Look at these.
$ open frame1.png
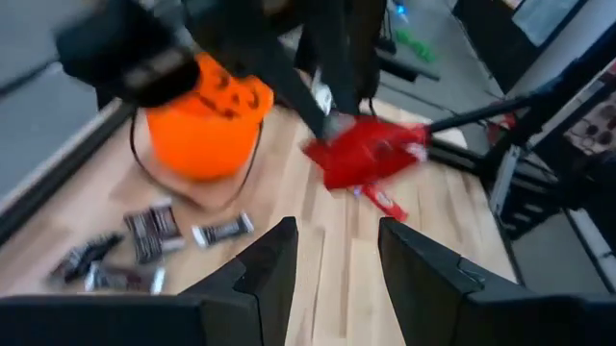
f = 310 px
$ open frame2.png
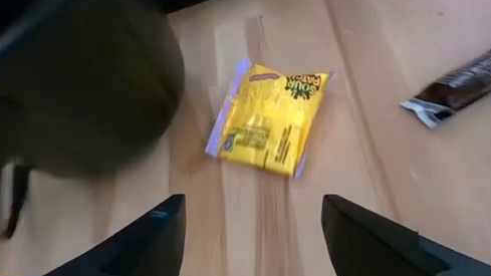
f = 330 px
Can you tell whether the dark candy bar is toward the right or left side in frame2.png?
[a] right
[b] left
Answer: a
